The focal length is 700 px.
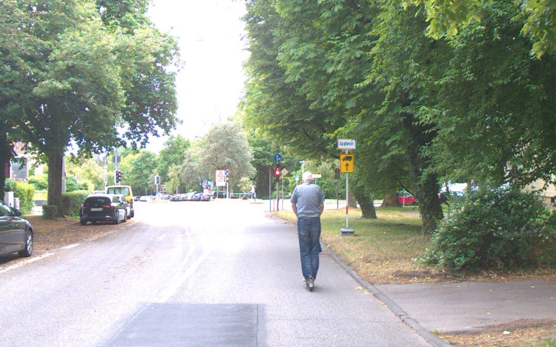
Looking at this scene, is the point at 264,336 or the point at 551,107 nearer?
the point at 264,336

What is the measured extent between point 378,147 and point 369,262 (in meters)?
9.00

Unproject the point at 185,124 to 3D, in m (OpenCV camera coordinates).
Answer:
(-4.89, -2.46, 37.22)

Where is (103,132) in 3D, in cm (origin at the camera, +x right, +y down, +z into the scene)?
(-634, -143, 2542)

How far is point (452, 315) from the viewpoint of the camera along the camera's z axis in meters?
8.98

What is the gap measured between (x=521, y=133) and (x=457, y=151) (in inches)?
93.8

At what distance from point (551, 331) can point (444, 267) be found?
4.32 m

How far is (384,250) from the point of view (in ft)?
53.1

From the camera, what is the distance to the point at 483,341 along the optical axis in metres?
7.72

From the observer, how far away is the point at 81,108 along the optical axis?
2399 centimetres

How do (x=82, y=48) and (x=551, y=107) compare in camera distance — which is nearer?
(x=551, y=107)

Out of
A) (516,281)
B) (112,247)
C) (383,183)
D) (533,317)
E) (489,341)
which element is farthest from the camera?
(383,183)

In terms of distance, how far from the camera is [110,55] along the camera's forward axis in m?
23.4

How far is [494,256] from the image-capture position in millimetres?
12265

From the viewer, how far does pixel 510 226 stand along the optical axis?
12.4 meters

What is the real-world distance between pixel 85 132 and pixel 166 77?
678cm

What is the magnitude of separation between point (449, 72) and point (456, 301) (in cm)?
447

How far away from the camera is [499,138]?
15.0 m

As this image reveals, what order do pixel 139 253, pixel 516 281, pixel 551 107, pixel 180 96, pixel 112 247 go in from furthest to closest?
pixel 180 96
pixel 112 247
pixel 139 253
pixel 551 107
pixel 516 281

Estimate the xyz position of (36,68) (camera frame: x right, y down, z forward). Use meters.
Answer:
(-7.85, -3.25, 22.84)

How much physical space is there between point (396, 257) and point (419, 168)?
3.58 metres

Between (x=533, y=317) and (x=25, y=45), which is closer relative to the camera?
(x=533, y=317)

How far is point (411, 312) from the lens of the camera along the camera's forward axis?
9.33 m
